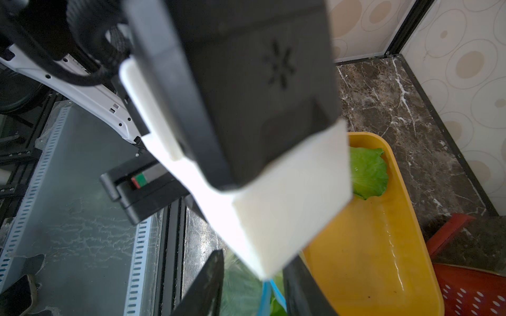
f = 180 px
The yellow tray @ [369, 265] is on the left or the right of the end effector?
Right.
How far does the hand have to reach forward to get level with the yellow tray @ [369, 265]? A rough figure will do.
18 centimeters.
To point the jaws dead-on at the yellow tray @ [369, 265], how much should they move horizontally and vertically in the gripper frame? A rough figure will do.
25 centimeters to the right, 27 centimeters down.
